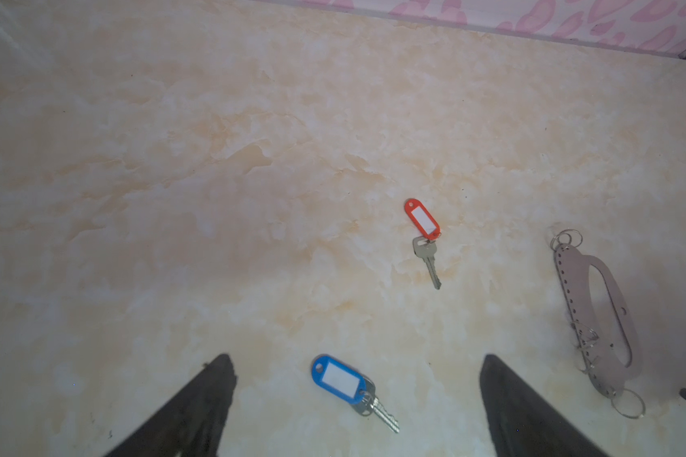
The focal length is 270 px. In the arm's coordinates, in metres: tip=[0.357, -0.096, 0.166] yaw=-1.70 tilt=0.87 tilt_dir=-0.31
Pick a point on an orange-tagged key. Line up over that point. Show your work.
Orange-tagged key: pixel (417, 212)
Going straight down, the gripper lands at: (312, 349)
Offset right in the image ~ 0.108 m
Offset up in the image ~ 0.127 m
Image right, in the arm's axes = (cos(yaw), sin(yaw)) = (cos(-1.70), sin(-1.70)) = (-0.129, -0.992)
Image up, in the arm's axes = (-sin(yaw), cos(yaw)) = (0.992, -0.129)
Move = offset right * image right + offset up * image up = 0.108 * (-0.129, -0.992) + 0.127 * (0.992, -0.129) = (0.112, -0.124) m
Target = tip + move = (0.357, -0.096) + (0.112, -0.124) = (0.469, -0.220) m
Length of the move = sqrt(0.112**2 + (-0.124)**2) = 0.167 m
Lined up to begin with (within 0.02 m)? 0.167 >= 0.02, so no
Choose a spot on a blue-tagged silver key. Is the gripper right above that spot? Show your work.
Blue-tagged silver key: pixel (333, 375)
Going straight down, the gripper lands at: (312, 349)
Offset right in the image ~ 0.018 m
Offset up in the image ~ -0.019 m
Image right, in the arm's axes = (cos(yaw), sin(yaw)) = (cos(-1.70), sin(-1.70)) = (-0.129, -0.992)
Image up, in the arm's axes = (-sin(yaw), cos(yaw)) = (0.992, -0.129)
Move = offset right * image right + offset up * image up = 0.018 * (-0.129, -0.992) + (-0.019) * (0.992, -0.129) = (-0.021, -0.015) m
Target = tip + move = (0.357, -0.096) + (-0.021, -0.015) = (0.336, -0.111) m
Length of the move = sqrt((-0.021)**2 + (-0.015)**2) = 0.026 m
Lined up (within 0.02 m)? 0.026 >= 0.02, so no
